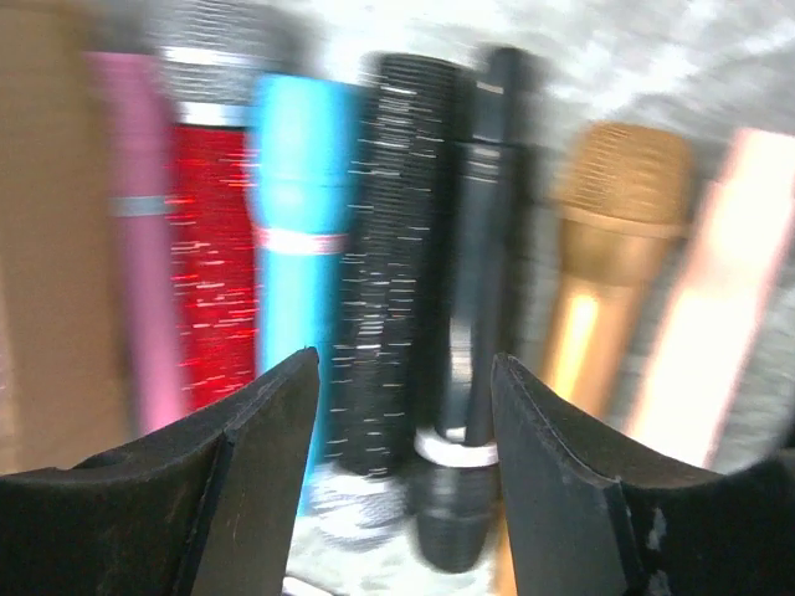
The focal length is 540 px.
would 3 centimeters of forward travel leave the gripper short of the gold microphone at column 620, row 198
(Y/N)
Y.
The gold microphone at column 620, row 198 — left of the gripper or not? (Y/N)
N.
